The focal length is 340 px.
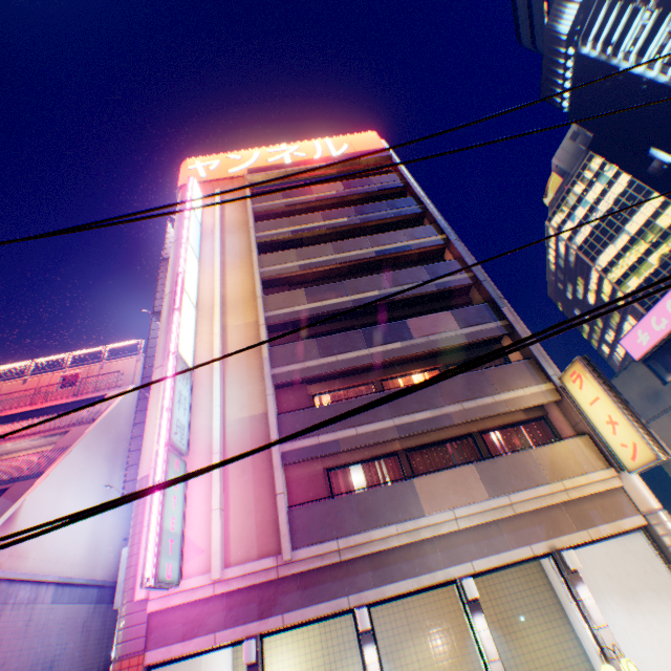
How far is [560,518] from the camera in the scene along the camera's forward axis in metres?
9.82

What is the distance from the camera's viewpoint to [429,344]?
13703 millimetres

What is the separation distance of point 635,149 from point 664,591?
5481cm

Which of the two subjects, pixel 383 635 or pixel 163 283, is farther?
pixel 163 283

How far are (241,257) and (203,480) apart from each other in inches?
454

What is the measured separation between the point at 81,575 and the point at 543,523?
16.6m

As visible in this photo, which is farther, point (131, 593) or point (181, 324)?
point (181, 324)

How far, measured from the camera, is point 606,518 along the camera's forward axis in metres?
9.76

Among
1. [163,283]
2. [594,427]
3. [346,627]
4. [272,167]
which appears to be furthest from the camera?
[272,167]

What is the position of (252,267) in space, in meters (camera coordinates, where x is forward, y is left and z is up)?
(17.58, 4.37, 3.54)

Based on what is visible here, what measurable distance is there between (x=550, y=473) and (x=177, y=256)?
62.3 feet

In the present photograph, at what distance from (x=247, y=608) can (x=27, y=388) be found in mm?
21370

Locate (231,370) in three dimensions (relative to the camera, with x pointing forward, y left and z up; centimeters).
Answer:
(1363, 424, -143)

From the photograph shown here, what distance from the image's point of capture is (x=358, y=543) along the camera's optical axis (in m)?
9.52

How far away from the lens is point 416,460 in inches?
492

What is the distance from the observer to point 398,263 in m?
18.8

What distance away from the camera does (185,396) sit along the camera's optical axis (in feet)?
39.3

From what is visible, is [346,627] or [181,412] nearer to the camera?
[181,412]

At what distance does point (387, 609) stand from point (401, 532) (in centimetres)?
789

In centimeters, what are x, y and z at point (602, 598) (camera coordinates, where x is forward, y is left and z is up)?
(1188, -945, -930)

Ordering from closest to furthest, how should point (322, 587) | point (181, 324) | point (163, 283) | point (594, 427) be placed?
point (322, 587) < point (594, 427) < point (181, 324) < point (163, 283)

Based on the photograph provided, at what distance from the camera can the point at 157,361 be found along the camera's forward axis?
47.0 feet

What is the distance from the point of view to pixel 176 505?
9719 mm
